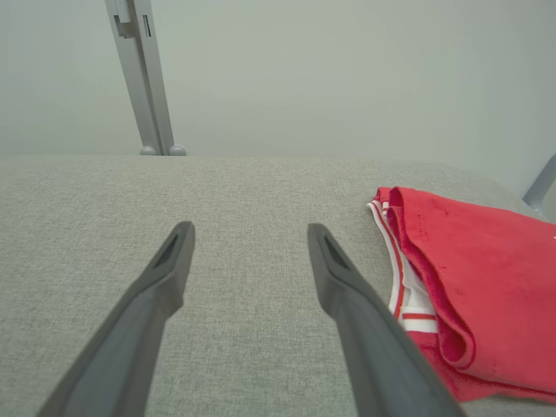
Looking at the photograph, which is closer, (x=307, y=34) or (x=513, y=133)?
(x=307, y=34)

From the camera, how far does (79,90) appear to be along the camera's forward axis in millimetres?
551

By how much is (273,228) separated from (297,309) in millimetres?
80

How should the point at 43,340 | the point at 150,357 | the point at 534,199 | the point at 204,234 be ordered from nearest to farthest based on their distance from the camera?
the point at 150,357 → the point at 43,340 → the point at 204,234 → the point at 534,199

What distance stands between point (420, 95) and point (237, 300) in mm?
632

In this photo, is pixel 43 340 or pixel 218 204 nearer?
pixel 43 340

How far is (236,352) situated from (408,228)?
15.3 cm

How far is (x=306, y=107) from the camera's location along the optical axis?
632mm

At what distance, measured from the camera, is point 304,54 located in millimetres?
566

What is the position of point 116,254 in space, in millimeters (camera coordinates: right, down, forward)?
(-129, 37, 213)

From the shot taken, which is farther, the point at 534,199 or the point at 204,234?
the point at 534,199

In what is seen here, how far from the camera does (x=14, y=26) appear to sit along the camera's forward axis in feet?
1.524

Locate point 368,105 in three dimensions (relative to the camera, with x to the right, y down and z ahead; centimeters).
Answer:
(19.3, -22.3, 64.3)

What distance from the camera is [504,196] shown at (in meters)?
0.357

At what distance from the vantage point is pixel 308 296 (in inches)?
8.07

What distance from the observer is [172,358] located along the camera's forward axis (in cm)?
16.1

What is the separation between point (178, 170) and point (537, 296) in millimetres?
331

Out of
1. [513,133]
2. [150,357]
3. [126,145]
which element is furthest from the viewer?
[513,133]

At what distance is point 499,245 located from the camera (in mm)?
228

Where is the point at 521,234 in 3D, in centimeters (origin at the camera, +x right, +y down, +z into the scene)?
(19.2, 2.0, 24.5)

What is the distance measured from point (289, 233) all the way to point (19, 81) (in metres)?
0.687

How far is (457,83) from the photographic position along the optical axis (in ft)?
2.076

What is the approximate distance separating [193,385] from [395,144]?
68.9 centimetres
